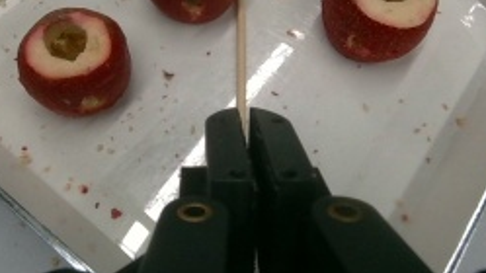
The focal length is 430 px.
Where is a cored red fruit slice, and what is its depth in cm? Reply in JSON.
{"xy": [73, 53], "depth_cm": 11.2}
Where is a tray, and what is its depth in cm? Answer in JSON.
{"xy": [410, 123], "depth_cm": 12.1}
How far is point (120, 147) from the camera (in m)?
0.115
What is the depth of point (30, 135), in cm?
11.6
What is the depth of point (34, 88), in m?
0.107
